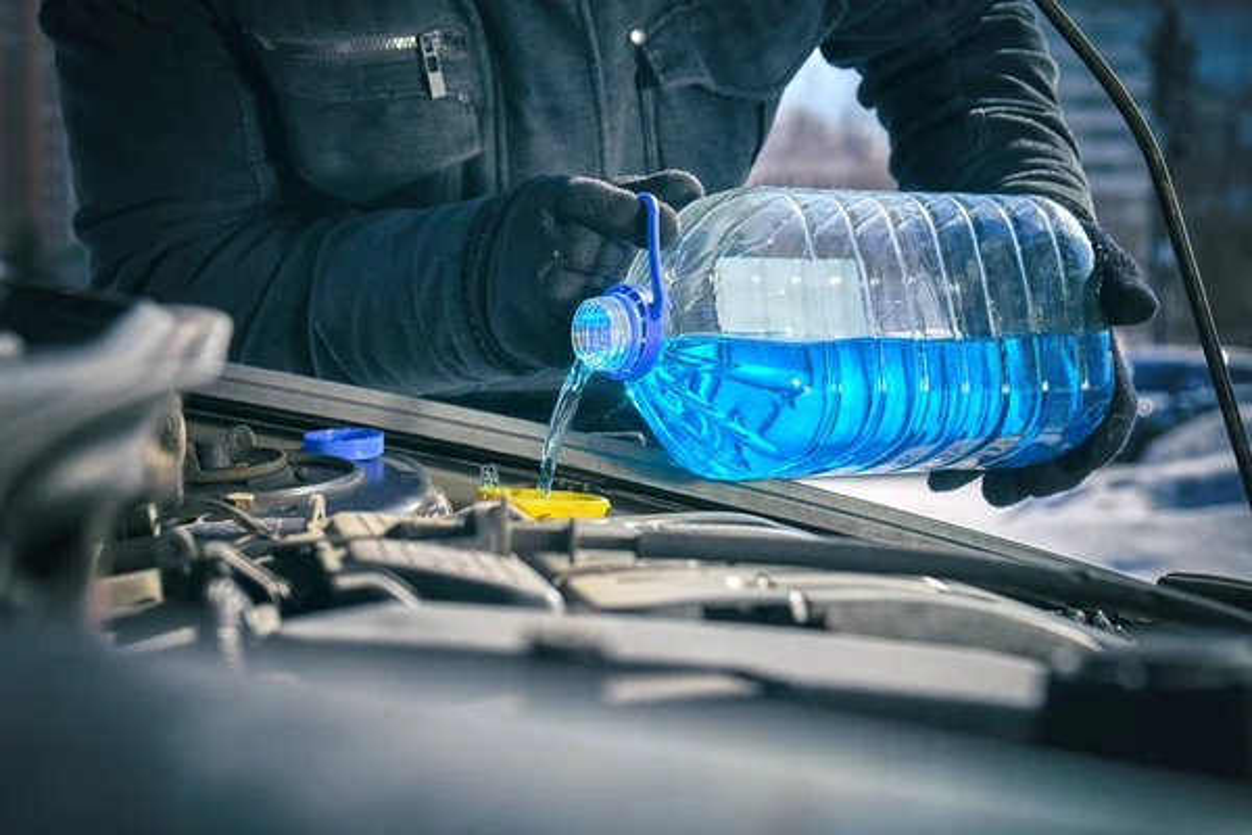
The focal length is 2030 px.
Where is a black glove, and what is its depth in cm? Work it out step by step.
Pixel: (1121, 410)
Endpoints: (1015, 504), (1140, 272)
Apparent size = √((1140 − 1015)² + (504 − 272)²) = 264 px
Physical size ≈ 16.9 cm
Distance from the camera = focal length × physical size ÷ apparent size = 2030 × 16.9 ÷ 264 = 130.0 cm
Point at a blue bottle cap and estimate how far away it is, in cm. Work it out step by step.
Pixel: (345, 443)
Endpoints: (305, 441), (382, 445)
Apparent size = √((382 − 305)² + (445 − 441)²) = 77 px
Physical size ≈ 4.2 cm
Distance from the camera = focal length × physical size ÷ apparent size = 2030 × 4.2 ÷ 77 = 110.7 cm
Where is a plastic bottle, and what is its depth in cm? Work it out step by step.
Pixel: (860, 335)
Endpoints: (572, 335), (1106, 330)
Apparent size = √((1106 − 572)² + (335 − 330)²) = 534 px
Physical size ≈ 34.3 cm
Distance from the camera = focal length × physical size ÷ apparent size = 2030 × 34.3 ÷ 534 = 130.4 cm
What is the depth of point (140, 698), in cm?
63.6
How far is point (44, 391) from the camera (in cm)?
65.4
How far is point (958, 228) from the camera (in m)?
1.372
